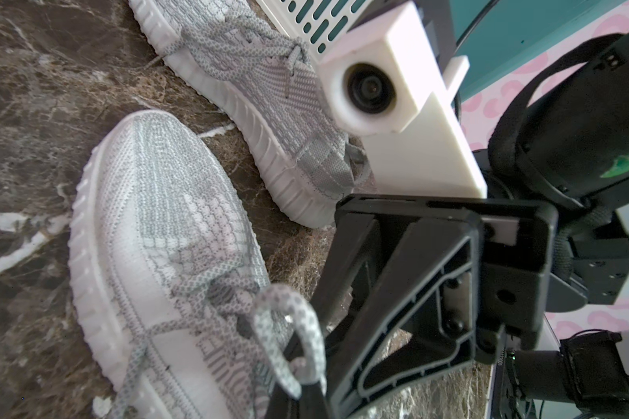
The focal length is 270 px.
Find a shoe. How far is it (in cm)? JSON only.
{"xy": [241, 64], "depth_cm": 17.3}
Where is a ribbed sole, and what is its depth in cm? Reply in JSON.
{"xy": [307, 207], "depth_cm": 20.6}
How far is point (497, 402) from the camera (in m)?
0.350
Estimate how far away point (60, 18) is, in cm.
16.2
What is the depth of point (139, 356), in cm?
11.5
